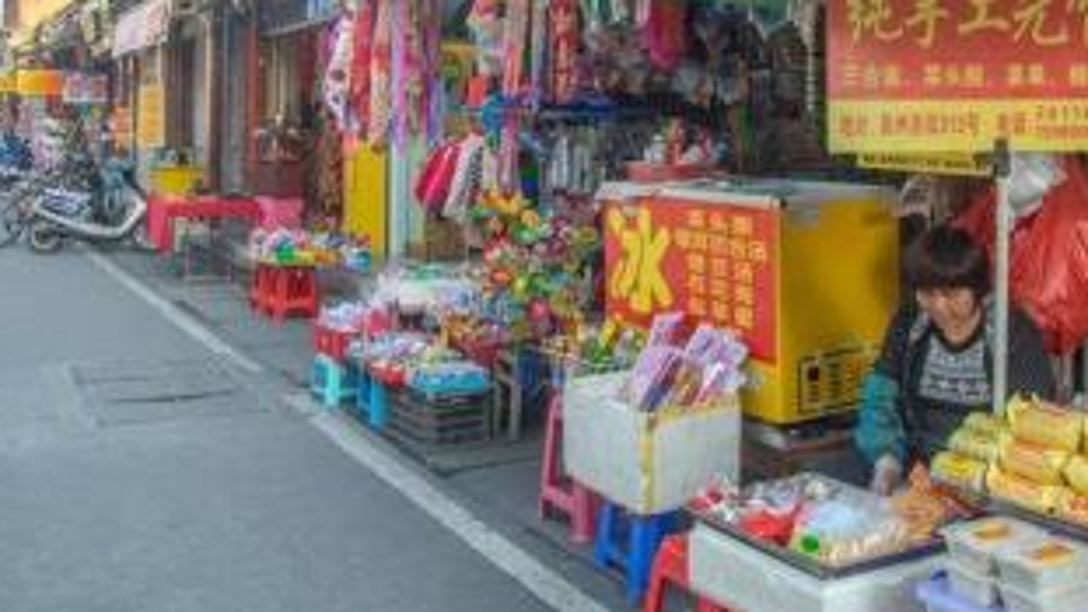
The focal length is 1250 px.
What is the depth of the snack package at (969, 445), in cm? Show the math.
Edges: (949, 437), (998, 450)
Real span ~ 14.6 cm
Apparent span = sqrt((998 - 949)**2 + (450 - 437)**2) = 51 px
Distance from the camera = focal length * real span / apparent span = 1250 * 14.6 / 51 = 357.8 cm
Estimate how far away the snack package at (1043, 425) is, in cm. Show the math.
Edges: (1005, 415), (1083, 433)
Real span ~ 22.5 cm
Apparent span = sqrt((1083 - 1005)**2 + (433 - 415)**2) = 80 px
Distance from the camera = focal length * real span / apparent span = 1250 * 22.5 / 80 = 351.6 cm
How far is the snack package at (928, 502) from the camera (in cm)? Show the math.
Edges: (915, 466), (955, 519)
Real span ~ 19.3 cm
Apparent span = sqrt((955 - 915)**2 + (519 - 466)**2) = 66 px
Distance from the camera = focal length * real span / apparent span = 1250 * 19.3 / 66 = 365.5 cm
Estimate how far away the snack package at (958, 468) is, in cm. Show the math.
Edges: (931, 462), (986, 485)
Real span ~ 17.0 cm
Apparent span = sqrt((986 - 931)**2 + (485 - 462)**2) = 60 px
Distance from the camera = focal length * real span / apparent span = 1250 * 17.0 / 60 = 354.2 cm
